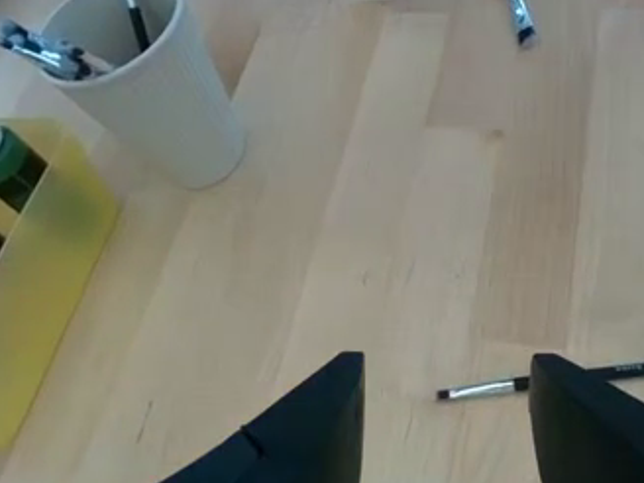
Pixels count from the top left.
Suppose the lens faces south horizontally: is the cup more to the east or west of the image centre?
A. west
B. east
B
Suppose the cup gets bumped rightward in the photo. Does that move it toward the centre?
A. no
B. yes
B
